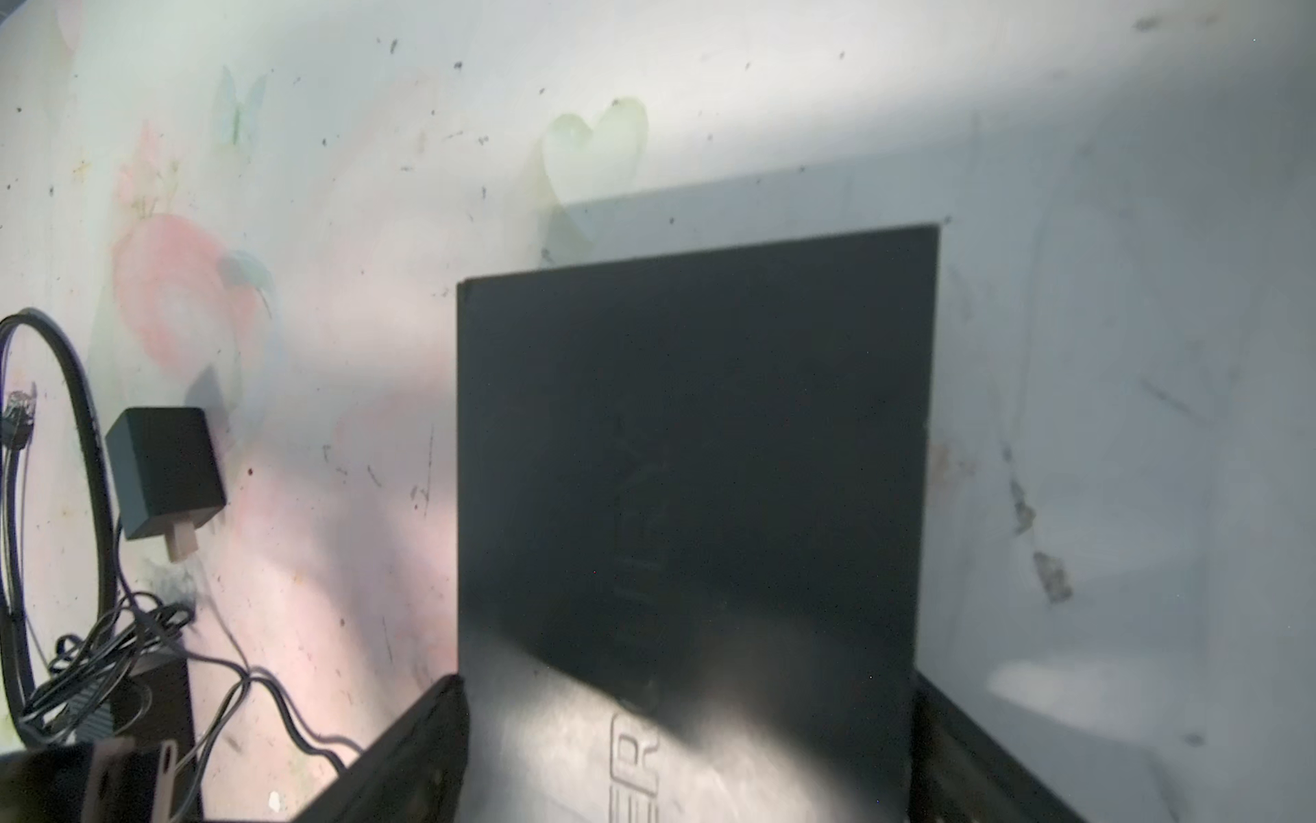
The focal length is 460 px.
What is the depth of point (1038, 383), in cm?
8.4
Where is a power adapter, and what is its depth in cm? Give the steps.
Pixel: (166, 470)
Opposite edges: (152, 408), (183, 557)
Size in the image = √((183 − 152)² + (557 − 408)²) = 152 px
True size ≈ 6.5 cm
Depth = focal length × true size / size in the image = 460 × 6.5 / 152 = 19.7 cm
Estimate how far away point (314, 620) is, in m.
0.191
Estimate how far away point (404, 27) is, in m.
0.153
